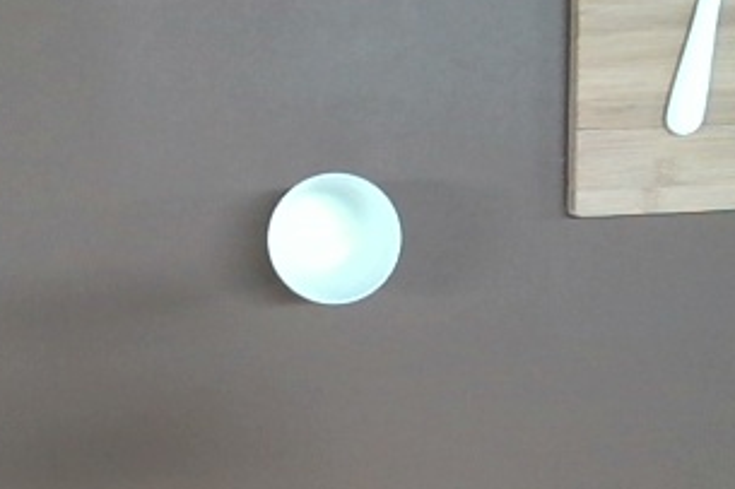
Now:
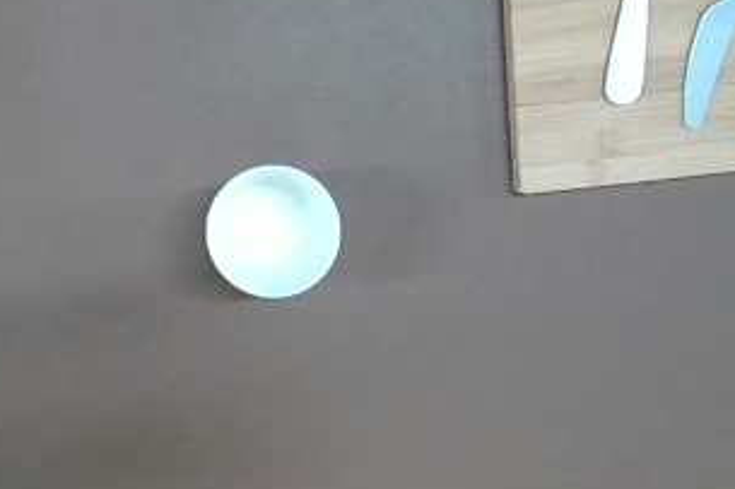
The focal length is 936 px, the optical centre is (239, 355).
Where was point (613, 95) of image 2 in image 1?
[673, 124]
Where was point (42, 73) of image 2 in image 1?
[110, 67]
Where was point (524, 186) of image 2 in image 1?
[578, 209]
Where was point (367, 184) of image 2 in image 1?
[424, 197]
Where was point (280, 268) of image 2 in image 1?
[337, 275]
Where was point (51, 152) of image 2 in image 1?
[114, 146]
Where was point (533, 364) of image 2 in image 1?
[575, 385]
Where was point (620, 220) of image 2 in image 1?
[670, 248]
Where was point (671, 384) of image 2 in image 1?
[708, 412]
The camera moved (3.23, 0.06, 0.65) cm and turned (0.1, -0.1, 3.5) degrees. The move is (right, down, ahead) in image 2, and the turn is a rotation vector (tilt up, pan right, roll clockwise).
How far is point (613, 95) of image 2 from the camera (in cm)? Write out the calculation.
Match in image 1: (673, 124)
Lens distortion: small
With the camera's turn undone = (673, 124) rotated by (-0.1, 0.1, -3.5) degrees = (660, 99)
Parallax in x = 660 - 613 = 47 px
Pixels from centre = 660 - 239 = 421 px
Depth = (focal length * move right - pixels from centre * move ahead) / parallax = (936 * 3.23 - 421 * 0.65) / 47 = (3023.28 - 273.65) / 47 = 2749.63 / 47 = 58.5 cm
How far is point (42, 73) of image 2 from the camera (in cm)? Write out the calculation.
Match in image 1: (110, 67)
Lens distortion: small
With the camera's turn undone = (110, 67) rotated by (-0.1, 0.1, -3.5) degrees = (94, 77)
Parallax in x = 94 - 42 = 52 px
Pixels from centre = 94 - 239 = -145 px
Depth = (focal length * move right - pixels from centre * move ahead) / parallax = (936 * 3.23 - (-145) * 0.65) / 52 = (3023.28 - (-94.25)) / 52 = 3117.53 / 52 = 60.0 cm
